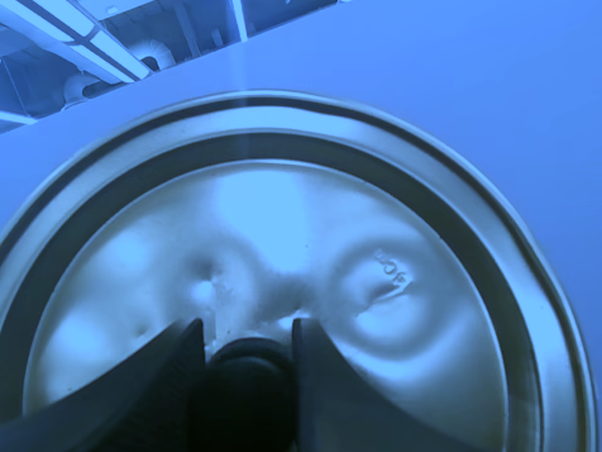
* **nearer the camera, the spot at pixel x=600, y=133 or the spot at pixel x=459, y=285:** The spot at pixel x=459, y=285
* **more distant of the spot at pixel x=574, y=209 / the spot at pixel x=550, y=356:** The spot at pixel x=574, y=209
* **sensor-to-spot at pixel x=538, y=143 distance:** 13.4 in
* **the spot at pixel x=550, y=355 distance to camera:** 5.1 in
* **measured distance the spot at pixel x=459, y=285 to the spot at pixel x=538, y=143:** 9.7 in
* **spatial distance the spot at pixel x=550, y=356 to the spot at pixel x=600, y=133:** 10.8 in
